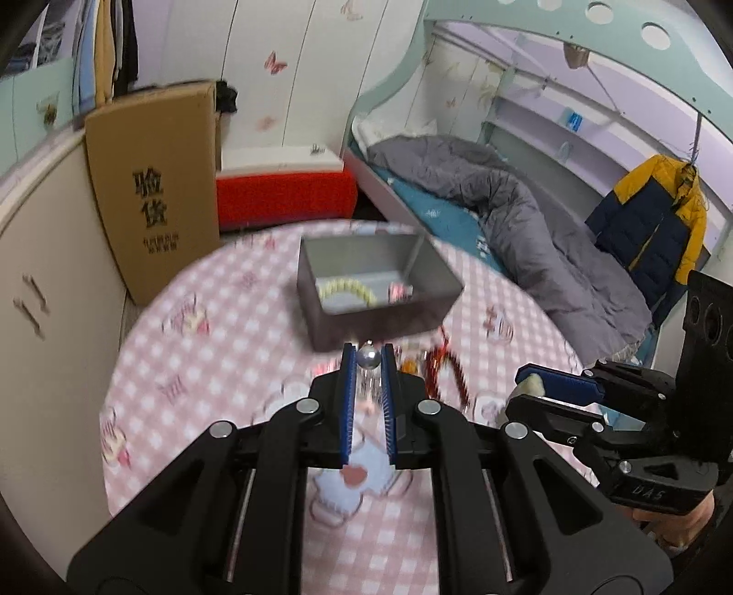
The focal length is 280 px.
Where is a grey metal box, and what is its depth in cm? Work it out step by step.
Position in the image: (380, 259)
Endpoints: (369, 235), (390, 338)
Size in the image = √((390 - 369)² + (338 - 235)²) = 105 px
Physical size ≈ 10.9 cm
Depth = focal length · physical size / size in the image = 280 · 10.9 / 105 = 29.1 cm
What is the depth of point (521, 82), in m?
1.488
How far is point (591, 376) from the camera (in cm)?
12.5
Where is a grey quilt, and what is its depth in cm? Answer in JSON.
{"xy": [510, 224], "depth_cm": 93.9}
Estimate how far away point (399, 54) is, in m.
1.250
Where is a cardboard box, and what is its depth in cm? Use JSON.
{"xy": [151, 143], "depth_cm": 56.1}
